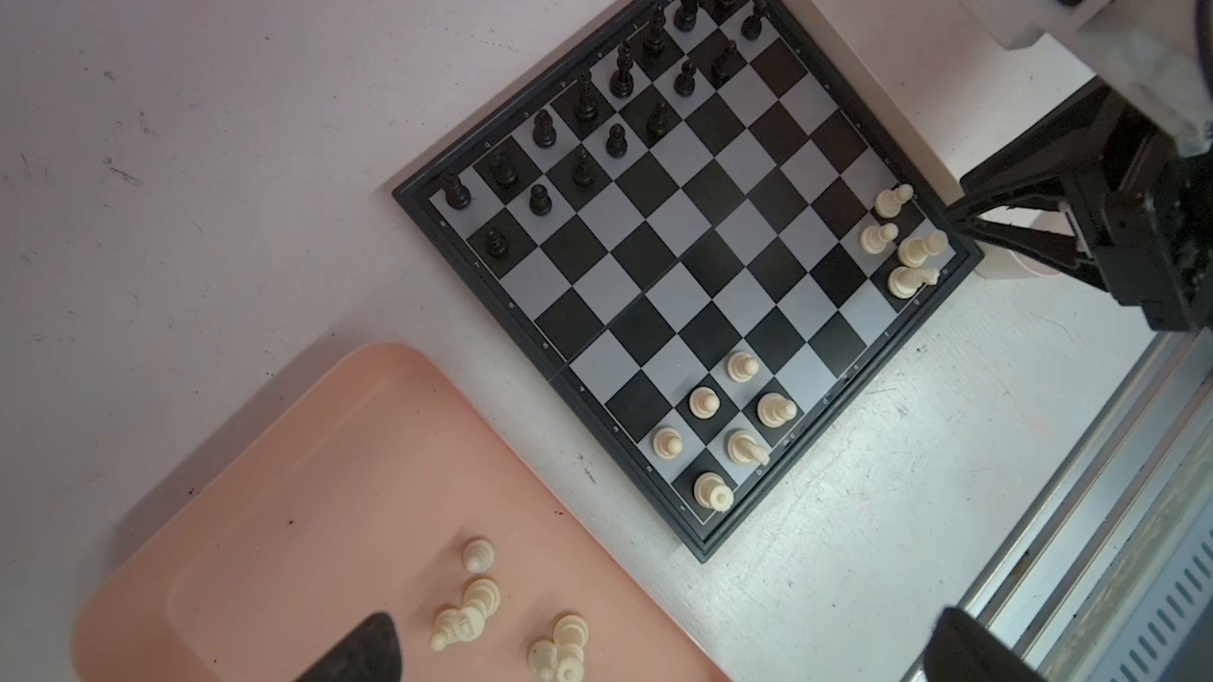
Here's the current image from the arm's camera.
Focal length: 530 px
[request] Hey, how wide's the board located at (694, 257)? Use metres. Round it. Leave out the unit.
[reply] 0.25
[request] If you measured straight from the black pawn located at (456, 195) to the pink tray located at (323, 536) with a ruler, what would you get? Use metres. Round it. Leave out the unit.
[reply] 0.18
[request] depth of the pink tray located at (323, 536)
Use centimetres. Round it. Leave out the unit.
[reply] 28
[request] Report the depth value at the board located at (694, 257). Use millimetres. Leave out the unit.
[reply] 304
